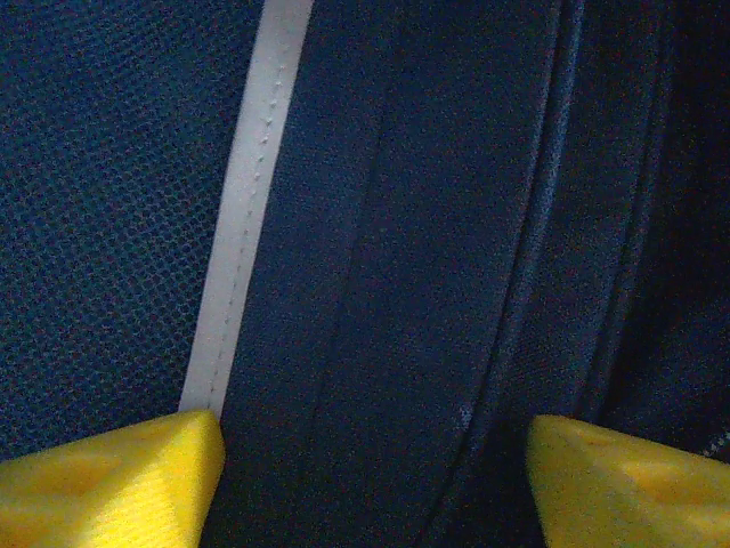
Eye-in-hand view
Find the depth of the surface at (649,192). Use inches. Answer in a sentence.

The camera is separated from the surface at (649,192) by 4.0 in.

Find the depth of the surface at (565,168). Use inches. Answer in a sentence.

The camera is separated from the surface at (565,168) by 3.9 in.

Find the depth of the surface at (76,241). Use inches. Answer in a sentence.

The camera is separated from the surface at (76,241) by 3.8 in.

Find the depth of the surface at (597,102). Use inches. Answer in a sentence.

The camera is separated from the surface at (597,102) by 4.0 in.

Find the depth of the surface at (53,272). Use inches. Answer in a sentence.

The camera is separated from the surface at (53,272) by 3.7 in.

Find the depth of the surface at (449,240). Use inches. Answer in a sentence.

The camera is separated from the surface at (449,240) by 3.8 in.

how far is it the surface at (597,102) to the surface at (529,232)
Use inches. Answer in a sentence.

The actual distance between the surface at (597,102) and the surface at (529,232) is close to 1.4 in.

